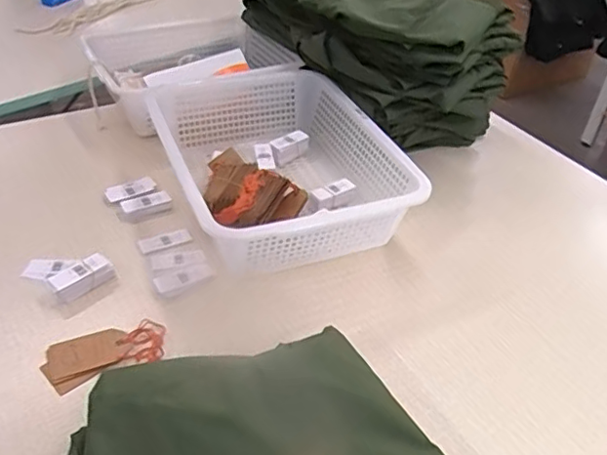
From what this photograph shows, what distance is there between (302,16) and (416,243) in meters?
0.515

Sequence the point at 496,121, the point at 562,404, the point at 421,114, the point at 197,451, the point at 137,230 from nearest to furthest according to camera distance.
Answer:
the point at 197,451, the point at 562,404, the point at 137,230, the point at 421,114, the point at 496,121

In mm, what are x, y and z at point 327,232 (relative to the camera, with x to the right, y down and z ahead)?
(35, 8, 837)

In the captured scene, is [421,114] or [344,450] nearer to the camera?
[344,450]

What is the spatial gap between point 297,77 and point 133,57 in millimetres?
402

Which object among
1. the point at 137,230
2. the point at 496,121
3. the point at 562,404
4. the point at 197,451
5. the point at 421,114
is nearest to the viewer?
the point at 197,451

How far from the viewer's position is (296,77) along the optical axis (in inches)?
45.42

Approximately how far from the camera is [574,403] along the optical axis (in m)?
0.749

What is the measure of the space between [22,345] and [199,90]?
589 mm

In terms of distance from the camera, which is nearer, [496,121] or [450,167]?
[450,167]

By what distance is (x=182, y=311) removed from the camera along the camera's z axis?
82.0 centimetres

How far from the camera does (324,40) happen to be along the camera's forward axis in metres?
1.085

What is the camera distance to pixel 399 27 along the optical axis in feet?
3.168

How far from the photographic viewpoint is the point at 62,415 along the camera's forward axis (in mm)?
687

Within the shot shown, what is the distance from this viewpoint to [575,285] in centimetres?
99.7

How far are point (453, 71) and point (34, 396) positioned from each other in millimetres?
825

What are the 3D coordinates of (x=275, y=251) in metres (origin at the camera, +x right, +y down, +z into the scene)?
(-0.041, 0.035, 0.836)

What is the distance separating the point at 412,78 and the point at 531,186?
1.423 ft

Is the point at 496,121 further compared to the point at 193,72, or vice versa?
the point at 496,121

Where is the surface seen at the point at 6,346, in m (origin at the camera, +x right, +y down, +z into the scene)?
(-0.391, 0.156, 0.749)

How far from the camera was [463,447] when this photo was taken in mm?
697

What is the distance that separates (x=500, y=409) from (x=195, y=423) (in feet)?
1.298

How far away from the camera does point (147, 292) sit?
0.838m
